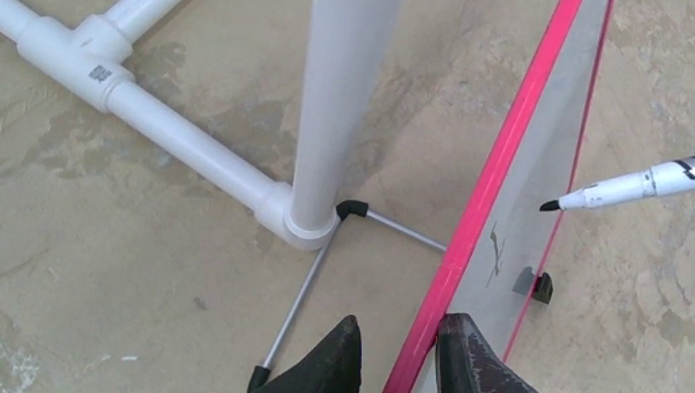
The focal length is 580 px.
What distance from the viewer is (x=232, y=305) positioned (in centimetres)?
40.6

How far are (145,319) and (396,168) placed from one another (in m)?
0.203

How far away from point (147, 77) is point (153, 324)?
177 mm

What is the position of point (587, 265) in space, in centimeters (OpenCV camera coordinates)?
(19.3, 5.5, 44.0)

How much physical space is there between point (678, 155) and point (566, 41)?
1.268 ft

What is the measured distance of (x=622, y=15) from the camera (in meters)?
0.518

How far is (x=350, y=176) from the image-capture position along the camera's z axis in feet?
1.451

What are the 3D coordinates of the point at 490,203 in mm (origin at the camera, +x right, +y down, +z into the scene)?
(38, 2, 149)

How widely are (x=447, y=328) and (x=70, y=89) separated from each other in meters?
0.371

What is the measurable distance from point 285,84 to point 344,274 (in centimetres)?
15.3

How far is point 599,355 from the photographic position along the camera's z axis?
1.373ft

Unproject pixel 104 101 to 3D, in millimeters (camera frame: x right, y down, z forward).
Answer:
(-158, -62, 416)

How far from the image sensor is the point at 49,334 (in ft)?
1.280

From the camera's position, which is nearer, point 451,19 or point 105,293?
point 105,293

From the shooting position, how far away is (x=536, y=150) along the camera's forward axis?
0.186 metres

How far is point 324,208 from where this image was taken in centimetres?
34.0

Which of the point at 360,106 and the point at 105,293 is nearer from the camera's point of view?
the point at 360,106

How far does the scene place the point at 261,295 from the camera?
409 mm

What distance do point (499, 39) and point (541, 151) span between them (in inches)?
12.97

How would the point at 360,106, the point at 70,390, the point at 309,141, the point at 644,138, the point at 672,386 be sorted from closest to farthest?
the point at 360,106 → the point at 309,141 → the point at 70,390 → the point at 672,386 → the point at 644,138

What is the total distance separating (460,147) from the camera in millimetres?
459

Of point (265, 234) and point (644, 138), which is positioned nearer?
point (265, 234)

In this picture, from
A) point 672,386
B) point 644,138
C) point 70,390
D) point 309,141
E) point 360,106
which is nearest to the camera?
point 360,106
